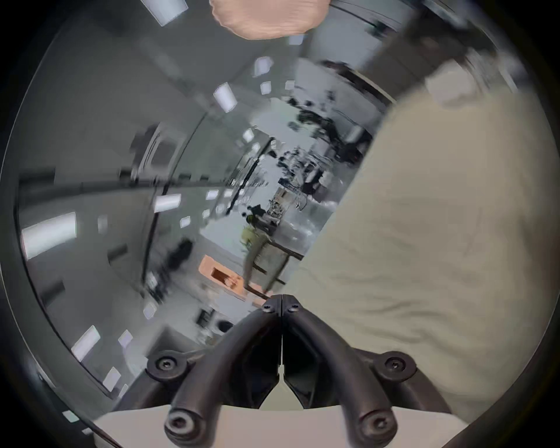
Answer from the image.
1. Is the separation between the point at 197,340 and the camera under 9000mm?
yes
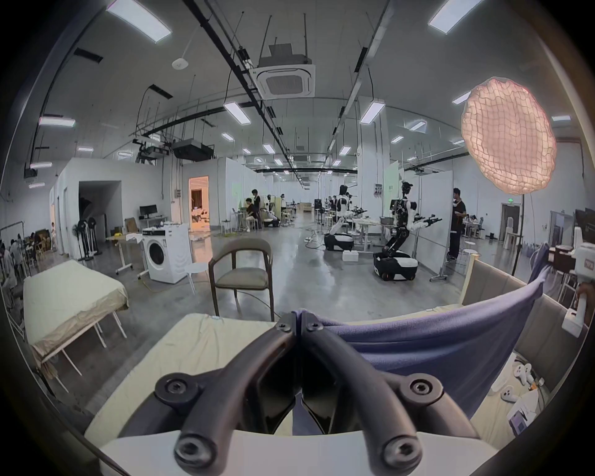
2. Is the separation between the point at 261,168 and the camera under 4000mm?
no
